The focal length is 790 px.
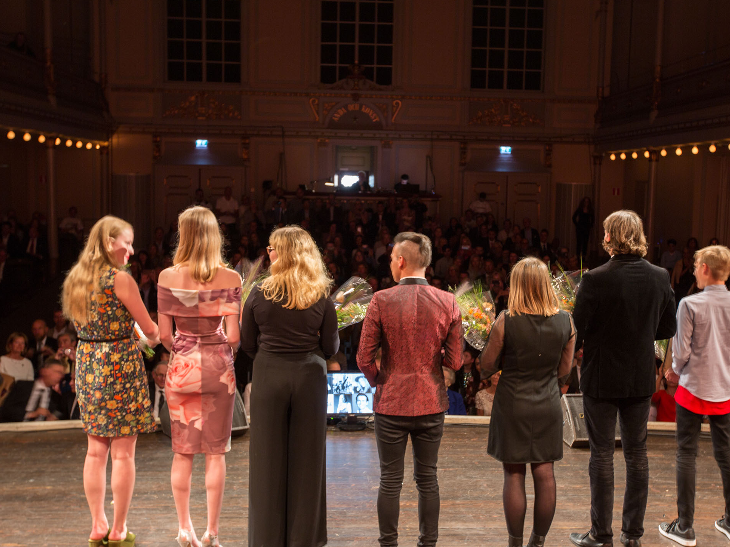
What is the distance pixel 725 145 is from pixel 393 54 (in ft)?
22.9

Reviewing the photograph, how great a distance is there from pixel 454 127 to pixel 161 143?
5892mm

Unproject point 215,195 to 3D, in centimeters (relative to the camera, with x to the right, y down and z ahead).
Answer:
(-298, -156, 1586)

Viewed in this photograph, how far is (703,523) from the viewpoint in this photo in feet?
11.8

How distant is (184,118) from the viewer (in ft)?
51.7

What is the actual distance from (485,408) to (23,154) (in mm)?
12632

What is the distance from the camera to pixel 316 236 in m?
13.3

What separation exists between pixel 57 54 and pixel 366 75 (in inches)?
231

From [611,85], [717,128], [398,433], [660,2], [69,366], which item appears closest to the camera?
[398,433]

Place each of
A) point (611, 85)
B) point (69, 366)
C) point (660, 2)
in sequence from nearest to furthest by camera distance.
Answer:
point (69, 366) < point (660, 2) < point (611, 85)

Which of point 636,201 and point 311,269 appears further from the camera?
point 636,201

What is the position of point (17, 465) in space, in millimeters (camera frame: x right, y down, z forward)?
(-1844, 1021, 4265)

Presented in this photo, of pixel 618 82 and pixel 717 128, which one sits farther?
pixel 618 82

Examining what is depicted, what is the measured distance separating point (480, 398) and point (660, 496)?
1.74m

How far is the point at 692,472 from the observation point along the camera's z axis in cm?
333

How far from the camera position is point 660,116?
1265 cm

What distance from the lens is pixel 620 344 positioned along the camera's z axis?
3.08 m

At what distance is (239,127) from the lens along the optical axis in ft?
51.8

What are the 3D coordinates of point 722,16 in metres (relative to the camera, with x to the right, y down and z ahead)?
(6.75, -4.86, 14.63)

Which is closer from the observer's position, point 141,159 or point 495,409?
point 495,409

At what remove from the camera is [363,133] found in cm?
1587

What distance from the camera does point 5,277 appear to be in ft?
36.2

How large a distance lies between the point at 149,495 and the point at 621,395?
228cm
